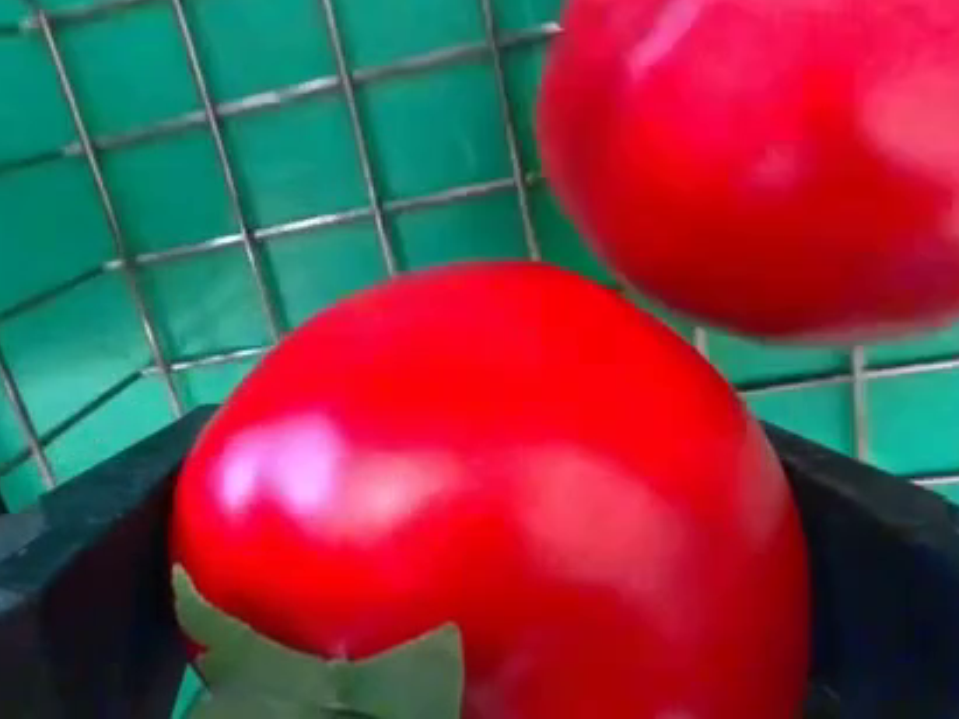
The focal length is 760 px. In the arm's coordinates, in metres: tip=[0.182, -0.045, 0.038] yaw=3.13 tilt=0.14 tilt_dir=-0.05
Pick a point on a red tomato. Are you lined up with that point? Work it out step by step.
Red tomato: at (488, 498)
Where the gripper would land: (468, 438)
Offset right in the image ~ 0.004 m
Offset up in the image ~ 0.019 m, after correcting for the viewing angle (in raw pixels, the point is below the landing spot)
Image right, in the arm's axes = (cos(yaw), sin(yaw)) = (cos(3.13), sin(3.13)) = (-1.000, 0.012)
Image up, in the arm's axes = (-sin(yaw), cos(yaw)) = (-0.012, -1.000)
Move = offset right * image right + offset up * image up = 0.004 * (-1.000, 0.012) + 0.019 * (-0.012, -1.000) = (-0.004, -0.019) m
New position = tip + move = (0.182, -0.045) + (-0.004, -0.019) = (0.178, -0.064) m
Distance to move = sqrt((-0.004)**2 + (-0.019)**2) = 0.019 m
Lined up (within 0.02 m)? 0.019 < 0.02, so yes
